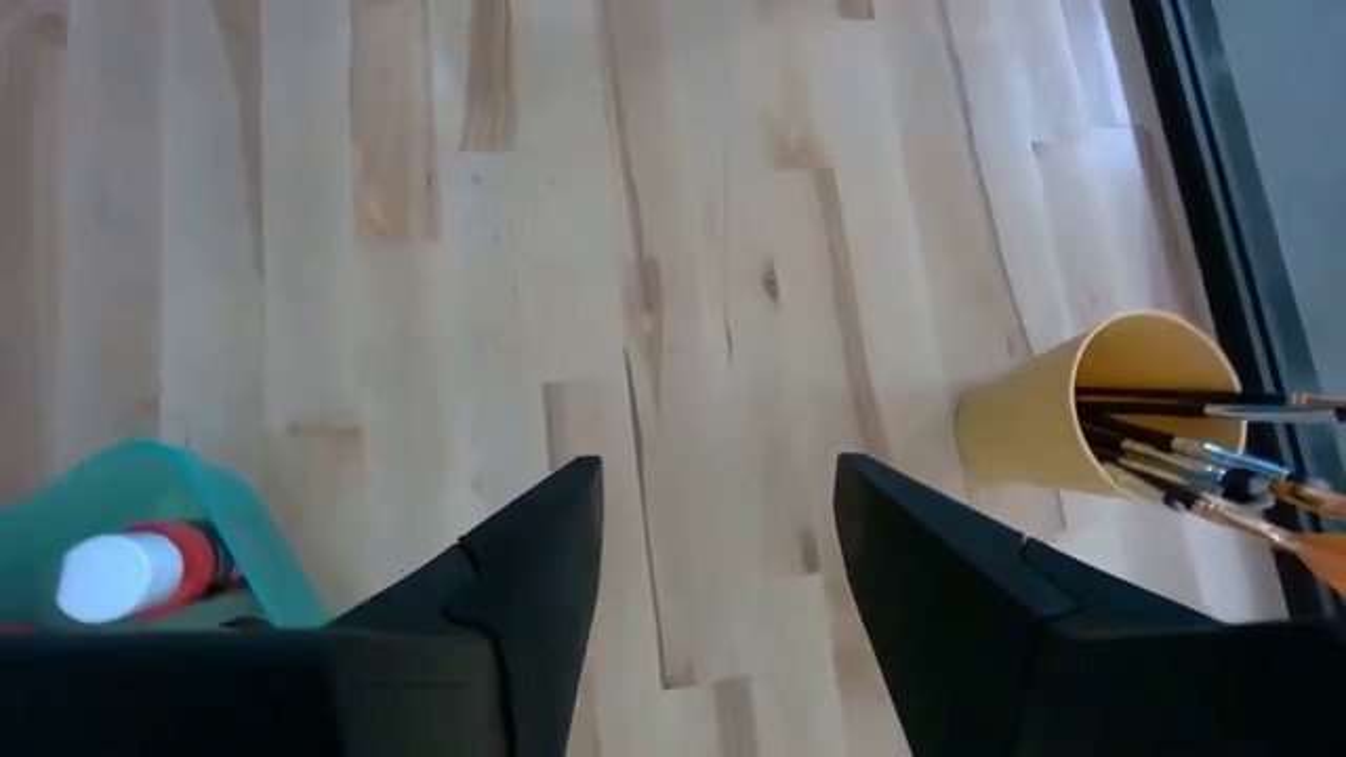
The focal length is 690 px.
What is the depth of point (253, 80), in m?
0.35
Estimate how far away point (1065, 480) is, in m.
0.30
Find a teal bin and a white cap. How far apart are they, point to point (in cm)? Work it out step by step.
Teal bin: pixel (141, 482), depth ≈ 29.0 cm
White cap: pixel (123, 566), depth ≈ 21.7 cm
Gap across the image ≈ 5.3 cm
Depth gap = 29.0 − 21.7 = 7.3 cm
Distance = √(gap across the image² + depth gap²) = √(5.3² + 7.3²) = 9.0 cm
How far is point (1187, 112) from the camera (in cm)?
42.2
